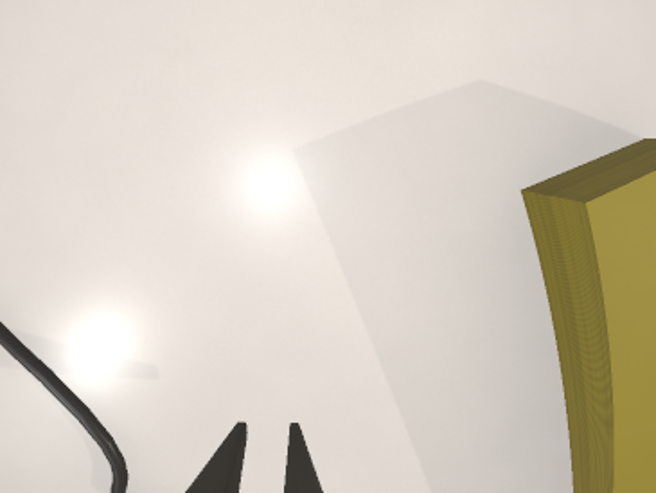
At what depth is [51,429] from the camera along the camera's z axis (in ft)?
0.354

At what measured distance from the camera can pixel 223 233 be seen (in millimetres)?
98

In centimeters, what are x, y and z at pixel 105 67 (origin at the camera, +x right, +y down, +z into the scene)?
(-5.3, -4.4, 8.9)

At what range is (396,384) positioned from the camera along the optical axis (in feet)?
0.354

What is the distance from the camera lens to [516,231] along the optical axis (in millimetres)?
101

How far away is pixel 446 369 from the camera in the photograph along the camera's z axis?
108mm

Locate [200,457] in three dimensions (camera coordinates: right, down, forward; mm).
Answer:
(-37, 61, 111)

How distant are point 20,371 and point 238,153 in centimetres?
9.4

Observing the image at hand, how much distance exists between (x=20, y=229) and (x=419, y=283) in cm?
10.6

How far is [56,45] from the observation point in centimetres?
8.7

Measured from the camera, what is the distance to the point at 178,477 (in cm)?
11.2

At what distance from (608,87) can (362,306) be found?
8.9 centimetres

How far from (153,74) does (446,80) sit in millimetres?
68

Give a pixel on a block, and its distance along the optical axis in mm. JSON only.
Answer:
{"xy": [638, 322], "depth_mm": 77}

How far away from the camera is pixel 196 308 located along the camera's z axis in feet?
0.334
